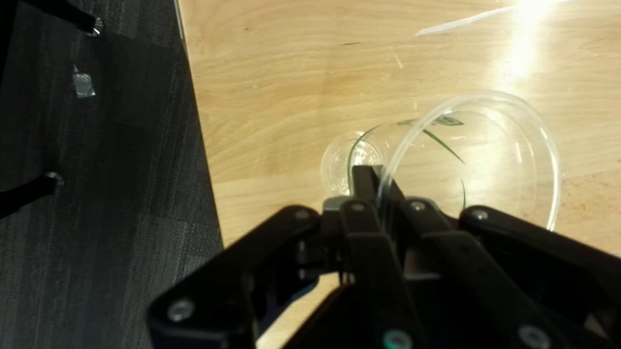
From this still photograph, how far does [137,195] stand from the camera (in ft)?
3.689

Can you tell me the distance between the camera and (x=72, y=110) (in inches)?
41.34

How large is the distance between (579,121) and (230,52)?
0.936 feet

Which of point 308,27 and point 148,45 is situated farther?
point 148,45

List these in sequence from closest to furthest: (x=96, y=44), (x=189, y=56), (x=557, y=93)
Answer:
(x=189, y=56) → (x=557, y=93) → (x=96, y=44)

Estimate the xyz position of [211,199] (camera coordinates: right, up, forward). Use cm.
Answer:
(-31.3, -7.8, 116.1)

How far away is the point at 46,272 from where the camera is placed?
3.710ft

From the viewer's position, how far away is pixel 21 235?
3.598ft

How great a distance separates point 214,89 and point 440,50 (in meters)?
0.166

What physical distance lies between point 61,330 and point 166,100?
815 millimetres

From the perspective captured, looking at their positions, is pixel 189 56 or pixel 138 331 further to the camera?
pixel 138 331

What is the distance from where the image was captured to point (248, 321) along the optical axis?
8.1 cm

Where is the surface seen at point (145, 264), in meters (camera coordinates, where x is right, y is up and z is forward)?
(-0.527, -0.289, 1.174)

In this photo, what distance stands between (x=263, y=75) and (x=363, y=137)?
86 mm

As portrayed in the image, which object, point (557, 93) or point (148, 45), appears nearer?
point (557, 93)

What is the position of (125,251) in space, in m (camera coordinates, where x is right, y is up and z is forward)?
(-0.580, -0.242, 1.156)

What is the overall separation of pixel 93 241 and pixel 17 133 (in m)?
0.369

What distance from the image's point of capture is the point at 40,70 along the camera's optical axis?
1017 millimetres

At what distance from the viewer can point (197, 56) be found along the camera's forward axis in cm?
24.4

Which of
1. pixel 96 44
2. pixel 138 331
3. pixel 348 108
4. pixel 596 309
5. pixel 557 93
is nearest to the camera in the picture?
pixel 596 309

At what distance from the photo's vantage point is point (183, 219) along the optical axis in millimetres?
1162

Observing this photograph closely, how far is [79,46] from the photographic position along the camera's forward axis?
102.0cm

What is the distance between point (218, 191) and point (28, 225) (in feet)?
3.743
